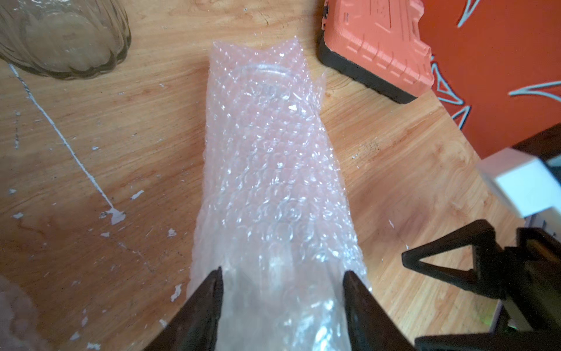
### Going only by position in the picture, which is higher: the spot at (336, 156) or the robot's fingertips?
The spot at (336, 156)

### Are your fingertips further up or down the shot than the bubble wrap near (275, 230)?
Down

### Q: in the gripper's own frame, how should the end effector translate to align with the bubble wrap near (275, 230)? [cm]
0.4 cm left and 1.0 cm up

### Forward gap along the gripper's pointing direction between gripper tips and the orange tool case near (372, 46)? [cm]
About 24.6 cm

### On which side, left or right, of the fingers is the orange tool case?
Right

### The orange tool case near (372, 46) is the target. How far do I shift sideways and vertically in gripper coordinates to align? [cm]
12.1 cm right and 10.7 cm up

